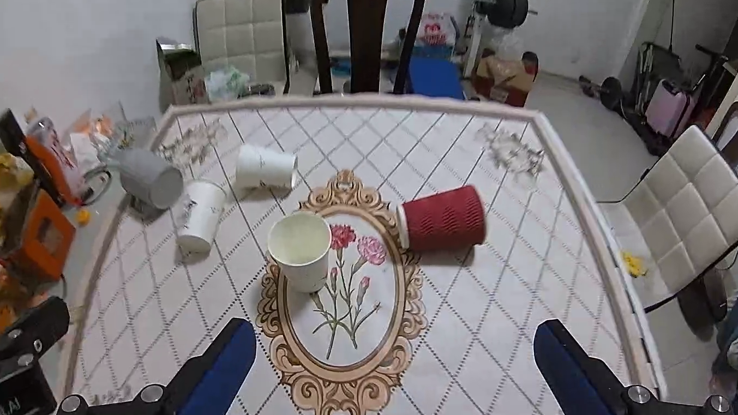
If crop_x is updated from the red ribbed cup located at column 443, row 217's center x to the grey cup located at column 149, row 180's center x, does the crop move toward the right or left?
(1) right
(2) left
(2)
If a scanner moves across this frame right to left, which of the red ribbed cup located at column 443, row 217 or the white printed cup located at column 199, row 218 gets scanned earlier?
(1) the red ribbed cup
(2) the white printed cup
(1)
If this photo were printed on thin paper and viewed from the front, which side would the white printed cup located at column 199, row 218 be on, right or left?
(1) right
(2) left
(2)
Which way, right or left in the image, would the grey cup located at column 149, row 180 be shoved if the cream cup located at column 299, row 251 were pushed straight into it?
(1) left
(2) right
(1)
